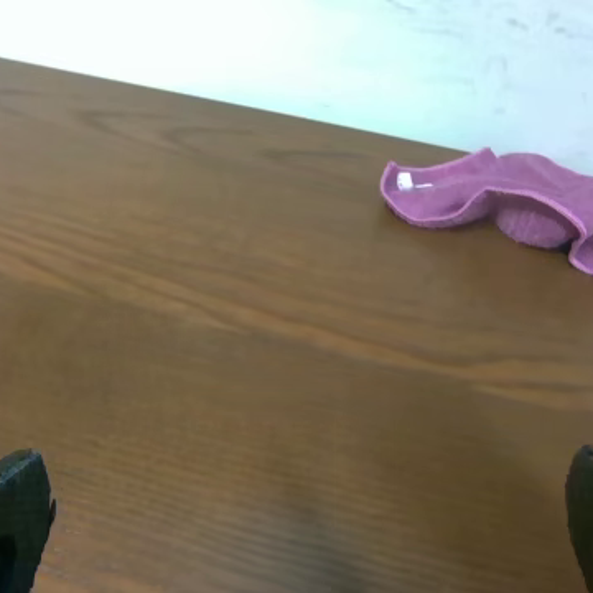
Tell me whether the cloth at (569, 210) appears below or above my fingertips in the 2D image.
above
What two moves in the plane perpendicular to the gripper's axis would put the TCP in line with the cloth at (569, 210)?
21.3 cm right; 4.5 cm down
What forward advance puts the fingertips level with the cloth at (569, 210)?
34.6 cm
